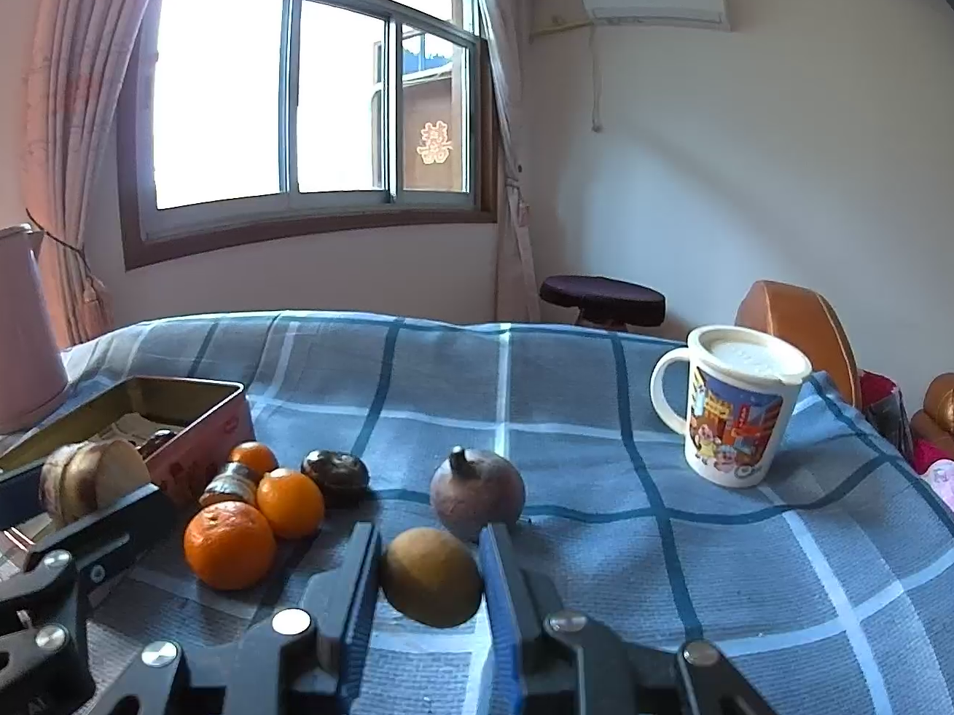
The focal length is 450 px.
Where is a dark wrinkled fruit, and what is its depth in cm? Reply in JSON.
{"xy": [341, 477], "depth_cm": 25.5}
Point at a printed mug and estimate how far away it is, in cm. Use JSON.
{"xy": [746, 378], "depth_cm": 22.5}
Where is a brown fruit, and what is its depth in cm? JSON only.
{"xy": [431, 579], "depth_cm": 10.5}
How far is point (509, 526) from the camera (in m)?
0.227
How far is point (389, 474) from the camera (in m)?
0.292
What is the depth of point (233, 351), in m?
0.424
